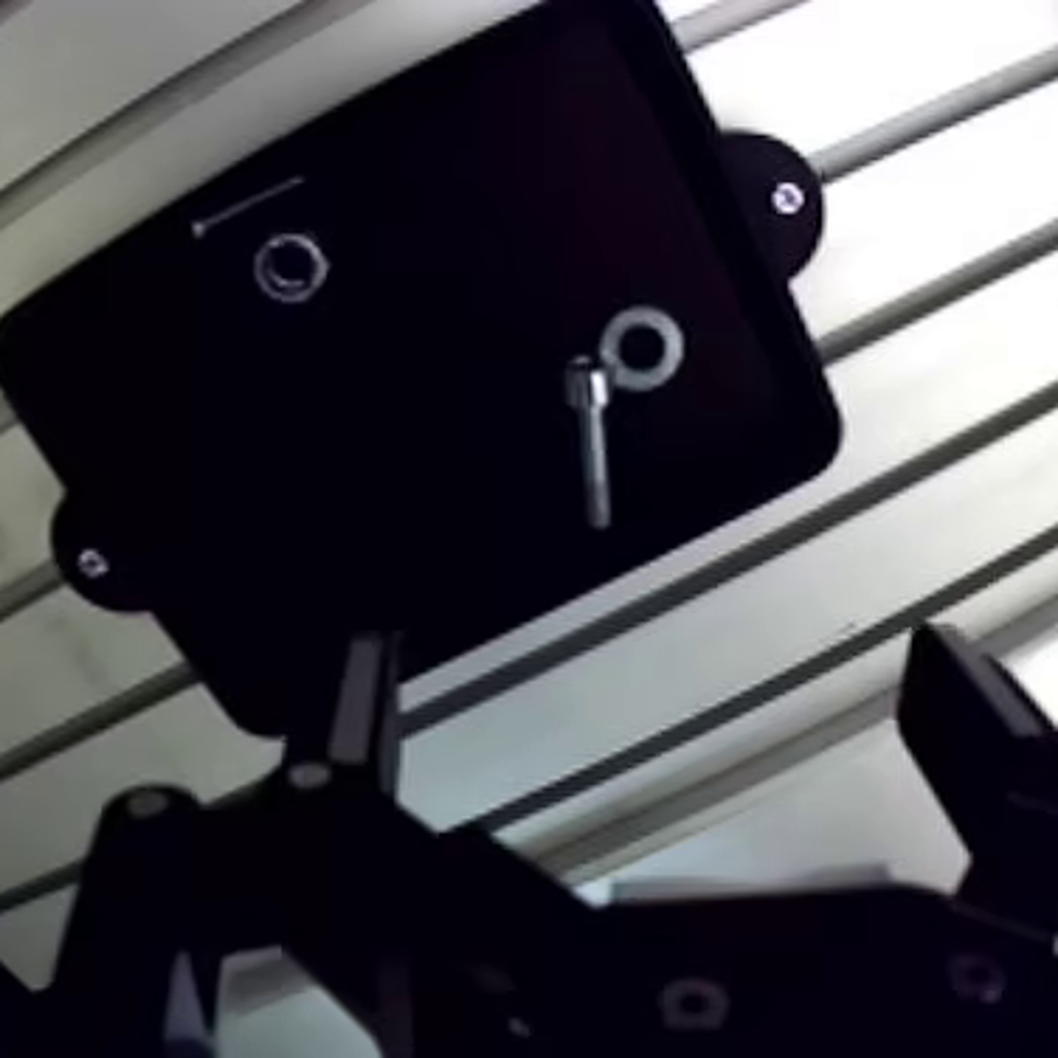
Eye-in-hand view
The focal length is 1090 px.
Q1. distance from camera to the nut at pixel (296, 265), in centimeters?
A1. 27.3

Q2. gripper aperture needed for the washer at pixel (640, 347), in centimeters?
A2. 2.3

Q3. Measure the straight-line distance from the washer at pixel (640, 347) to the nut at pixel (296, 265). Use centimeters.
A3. 9.5

